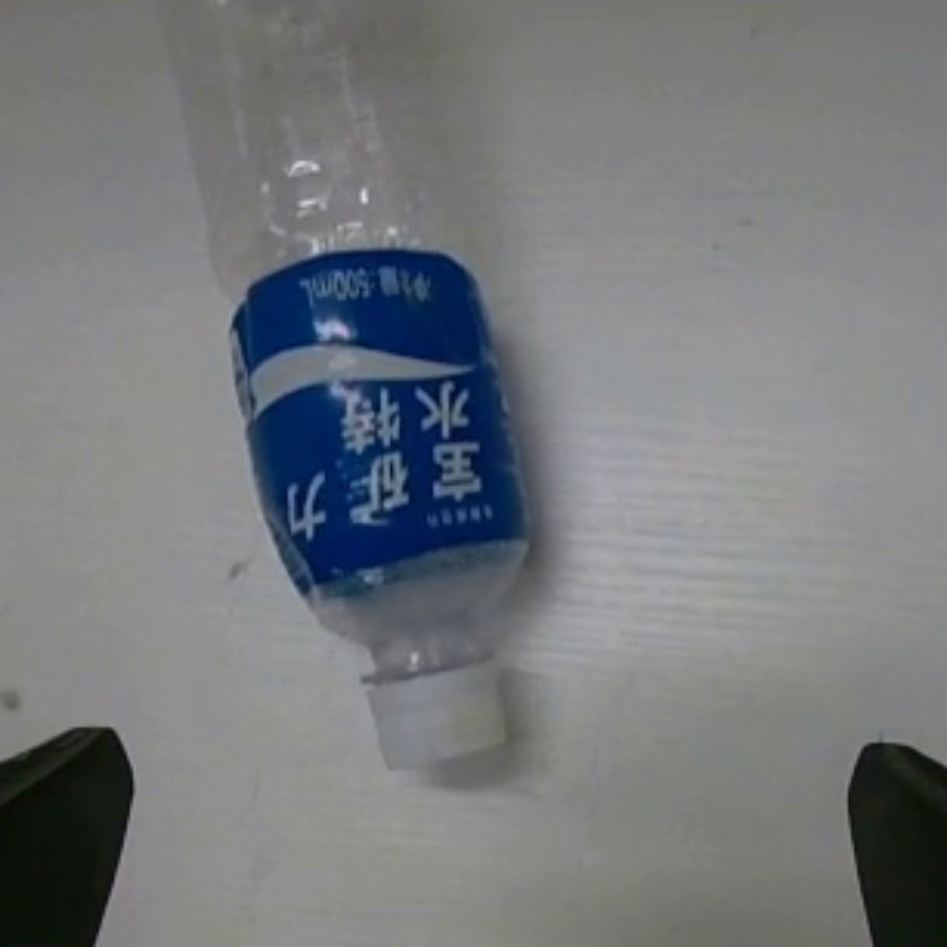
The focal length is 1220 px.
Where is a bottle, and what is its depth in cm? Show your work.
Pixel: (388, 475)
Opposite edges: (232, 344), (477, 291)
Span in the image = √((477 − 232)² + (344 − 291)²) = 251 px
Actual span ≈ 5.8 cm
Distance = focal length × actual span / span in the image = 1220 × 5.8 / 251 = 28.2 cm
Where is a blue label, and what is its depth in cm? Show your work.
Pixel: (366, 376)
Opposite edges: (341, 255), (406, 561)
Span in the image = √((406 − 341)² + (561 − 255)²) = 313 px
Actual span ≈ 6.8 cm
Distance = focal length × actual span / span in the image = 1220 × 6.8 / 313 = 26.5 cm
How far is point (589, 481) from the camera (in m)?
0.316
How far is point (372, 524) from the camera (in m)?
0.263
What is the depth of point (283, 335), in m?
0.266
